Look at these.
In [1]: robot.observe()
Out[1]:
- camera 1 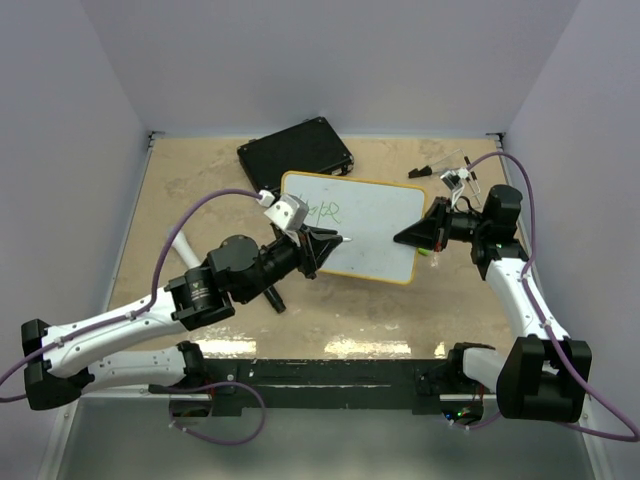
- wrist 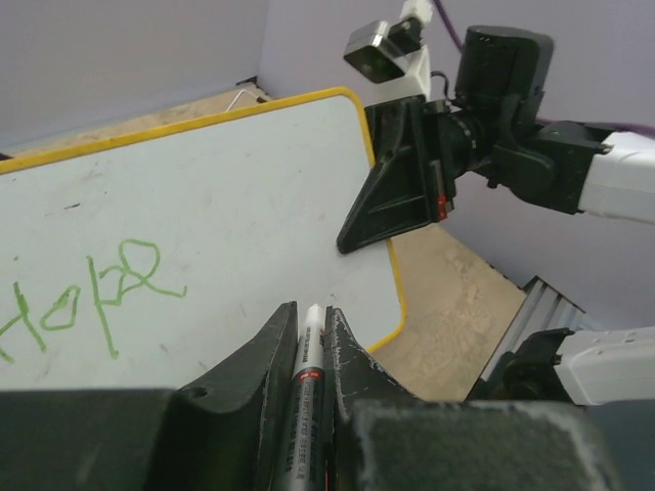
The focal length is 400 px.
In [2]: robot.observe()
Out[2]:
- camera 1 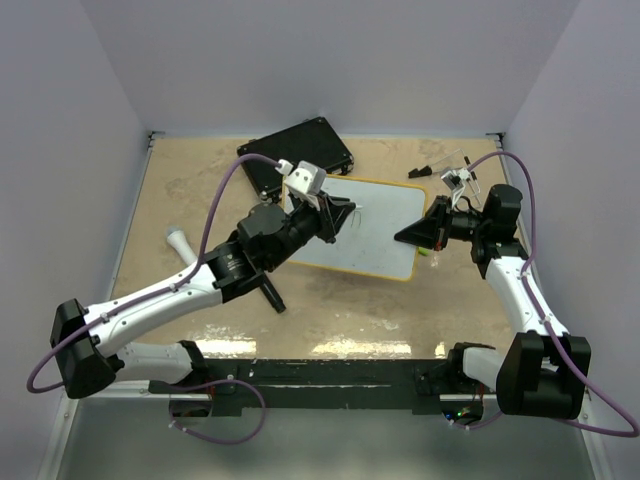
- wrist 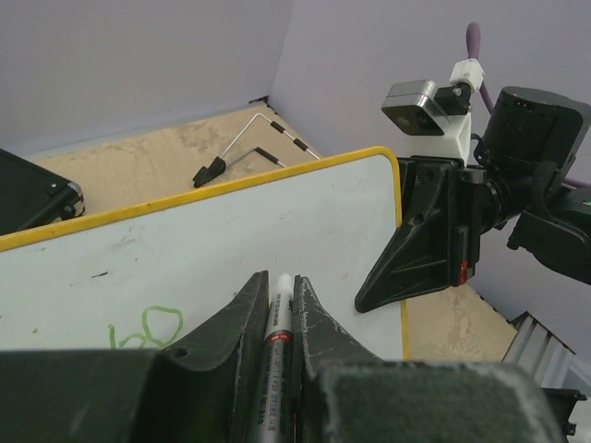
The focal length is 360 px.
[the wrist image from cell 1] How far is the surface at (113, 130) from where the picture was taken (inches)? 26.5 inches
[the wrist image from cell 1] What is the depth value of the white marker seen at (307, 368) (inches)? 4.3 inches
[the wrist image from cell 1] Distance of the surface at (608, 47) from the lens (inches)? 19.9 inches
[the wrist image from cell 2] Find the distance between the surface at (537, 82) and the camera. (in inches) 20.3 inches
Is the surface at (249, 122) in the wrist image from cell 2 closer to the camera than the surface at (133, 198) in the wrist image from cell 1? No
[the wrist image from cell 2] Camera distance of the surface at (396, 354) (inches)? 12.2 inches
